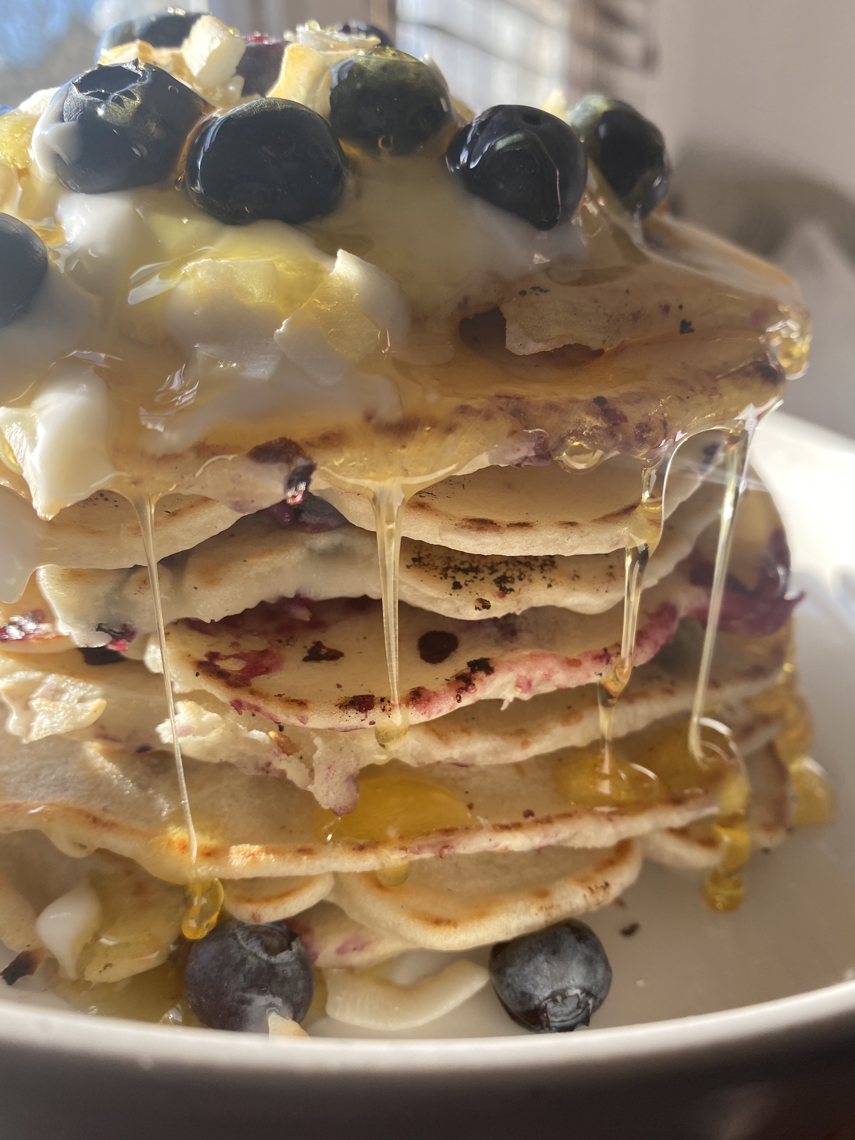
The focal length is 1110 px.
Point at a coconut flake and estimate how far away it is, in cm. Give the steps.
Position in the image: (400, 999)
Edge pixels: (326, 1006), (486, 984)
Span in the image = sqrt((486 - 326)^2 + (1006 - 984)^2) = 162 px
Real span: about 1.8 cm
Distance from the camera = focal length * real span / span in the image = 1110 * 1.8 / 162 = 12.3 cm
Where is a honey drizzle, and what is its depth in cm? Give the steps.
Position in the image: (736, 789)
Edge pixels: (723, 909), (730, 426)
Span in the image = sqrt((730 - 723)^2 + (909 - 426)^2) = 483 px
Real span: about 6.1 cm
Distance from the camera = focal length * real span / span in the image = 1110 * 6.1 / 483 = 14.0 cm
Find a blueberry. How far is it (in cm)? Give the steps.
Position in the image: (266, 164)
Edge pixels: (187, 166), (343, 161)
Span in the image = sqrt((343 - 187)^2 + (166 - 161)^2) = 156 px
Real span: about 1.6 cm
Distance from the camera = focal length * real span / span in the image = 1110 * 1.6 / 156 = 11.4 cm
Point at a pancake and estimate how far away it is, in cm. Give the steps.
Position in the image: (353, 572)
Edge pixels: (43, 591), (691, 550)
Span in the image = sqrt((691 - 43)^2 + (591 - 550)^2) = 649 px
Real span: about 7.4 cm
Distance from the camera = focal length * real span / span in the image = 1110 * 7.4 / 649 = 12.7 cm
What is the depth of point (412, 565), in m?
0.126
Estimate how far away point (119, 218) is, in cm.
11.0
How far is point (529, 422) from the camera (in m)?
0.116
